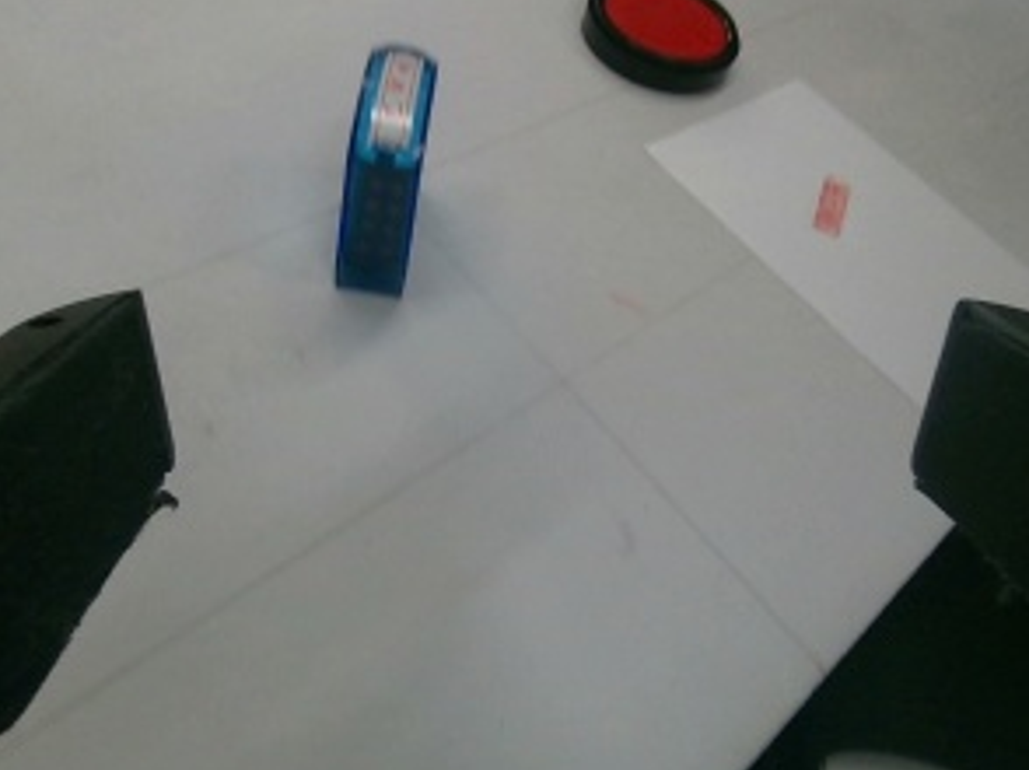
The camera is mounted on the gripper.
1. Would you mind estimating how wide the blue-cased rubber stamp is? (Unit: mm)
19
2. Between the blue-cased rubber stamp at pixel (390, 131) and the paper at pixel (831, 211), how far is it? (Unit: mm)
191
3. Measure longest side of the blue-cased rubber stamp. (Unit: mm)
70
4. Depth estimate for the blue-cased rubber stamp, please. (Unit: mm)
200
